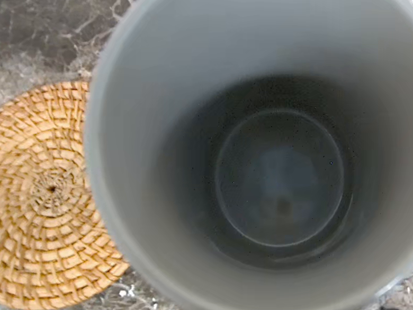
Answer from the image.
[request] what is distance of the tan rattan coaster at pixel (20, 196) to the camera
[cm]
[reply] Roughly 21.3 centimetres.
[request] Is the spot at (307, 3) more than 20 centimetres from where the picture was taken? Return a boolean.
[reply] False
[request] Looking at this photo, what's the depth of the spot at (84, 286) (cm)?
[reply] Roughly 19.9 centimetres.
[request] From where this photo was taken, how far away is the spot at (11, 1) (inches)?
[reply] Roughly 9.6 inches.
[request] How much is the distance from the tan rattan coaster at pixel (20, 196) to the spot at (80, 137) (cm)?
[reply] Roughly 3.8 centimetres.
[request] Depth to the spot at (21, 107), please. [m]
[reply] Roughly 0.223 metres.
